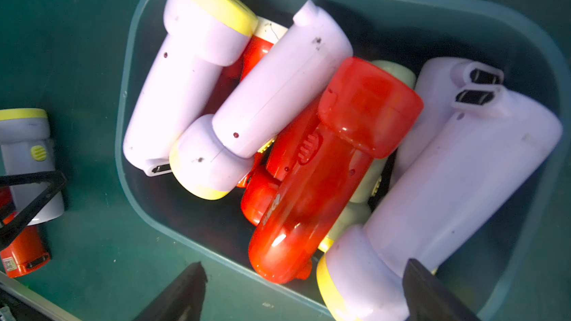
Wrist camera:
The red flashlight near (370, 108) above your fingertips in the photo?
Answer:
Yep.
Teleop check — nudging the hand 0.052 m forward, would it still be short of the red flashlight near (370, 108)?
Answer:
Nope
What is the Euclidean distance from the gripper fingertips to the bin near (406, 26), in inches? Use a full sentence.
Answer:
The bin near (406, 26) is located 5.2 in from the end effector's fingertips.
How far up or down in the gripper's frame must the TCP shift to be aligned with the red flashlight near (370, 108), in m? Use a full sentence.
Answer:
The up/down move of the end effector in its own frame that lines it up with the red flashlight near (370, 108) is 0.058 m up.
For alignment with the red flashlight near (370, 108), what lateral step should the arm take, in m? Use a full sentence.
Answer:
The lateral shift required before the jaws line up with the red flashlight near (370, 108) is 0.029 m right.
